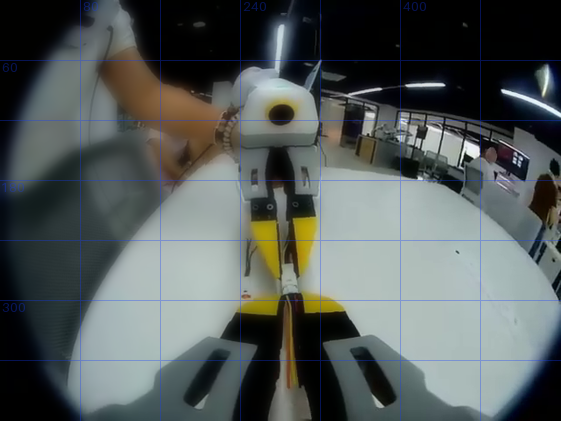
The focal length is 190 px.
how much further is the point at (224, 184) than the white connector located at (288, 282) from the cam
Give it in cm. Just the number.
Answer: 30
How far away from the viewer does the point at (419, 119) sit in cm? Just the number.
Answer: 440
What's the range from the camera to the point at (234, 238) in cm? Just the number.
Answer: 26
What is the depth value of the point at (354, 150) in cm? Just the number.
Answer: 527
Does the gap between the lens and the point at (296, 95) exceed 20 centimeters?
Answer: no
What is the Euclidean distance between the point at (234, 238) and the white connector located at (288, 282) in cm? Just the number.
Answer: 15
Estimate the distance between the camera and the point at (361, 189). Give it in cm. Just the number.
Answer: 48
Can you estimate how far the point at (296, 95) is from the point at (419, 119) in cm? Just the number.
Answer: 681
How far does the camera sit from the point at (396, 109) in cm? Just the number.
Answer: 485
